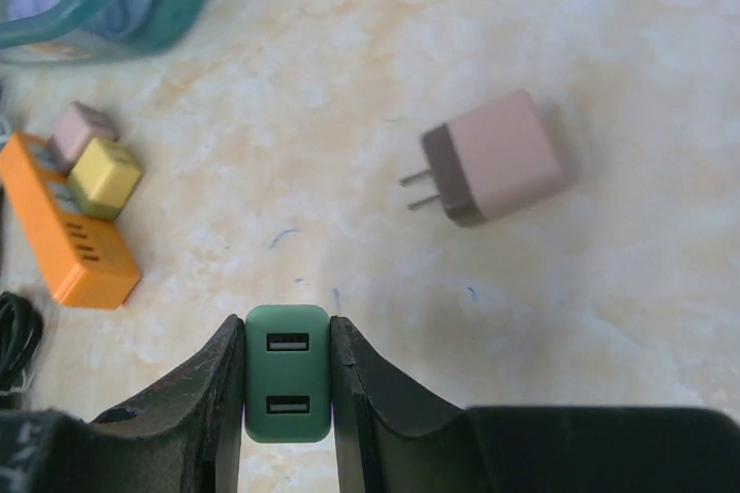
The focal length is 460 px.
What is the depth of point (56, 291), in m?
0.29
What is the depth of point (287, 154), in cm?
26.7
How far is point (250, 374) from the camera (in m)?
0.13
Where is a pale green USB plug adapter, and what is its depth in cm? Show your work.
Pixel: (288, 379)
Opposite edges: (287, 305), (287, 442)
Size in the image = 442 - 305 = 137 px
Actual size ≈ 4.0 cm
Depth = focal length * actual size / size in the image = 460 * 4.0 / 137 = 13.4 cm
